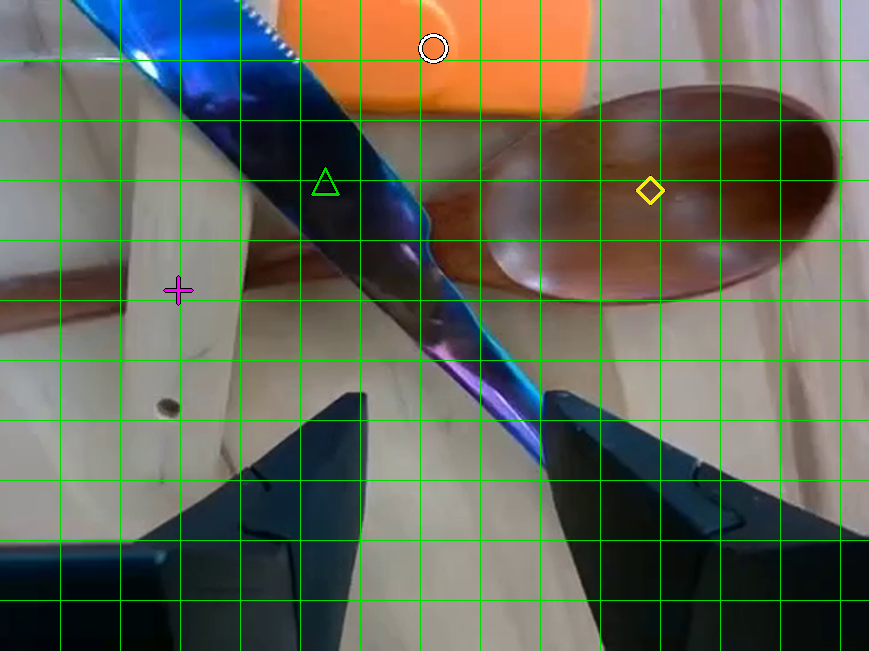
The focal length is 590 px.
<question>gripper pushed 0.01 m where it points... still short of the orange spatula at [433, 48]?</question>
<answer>Yes</answer>
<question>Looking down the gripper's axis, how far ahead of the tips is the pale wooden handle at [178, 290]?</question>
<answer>0.02 m</answer>
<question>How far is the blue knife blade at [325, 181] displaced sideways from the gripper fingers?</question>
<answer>Left: 0.03 m</answer>
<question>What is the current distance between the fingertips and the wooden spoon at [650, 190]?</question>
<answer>0.06 m</answer>
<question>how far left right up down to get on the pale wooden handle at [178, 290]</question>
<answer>Left: 0.06 m, then up: 0.02 m</answer>
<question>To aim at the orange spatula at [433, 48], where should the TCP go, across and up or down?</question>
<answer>Left: 0.01 m, then up: 0.06 m</answer>
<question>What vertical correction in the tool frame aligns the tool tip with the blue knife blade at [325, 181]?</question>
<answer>Up: 0.04 m</answer>
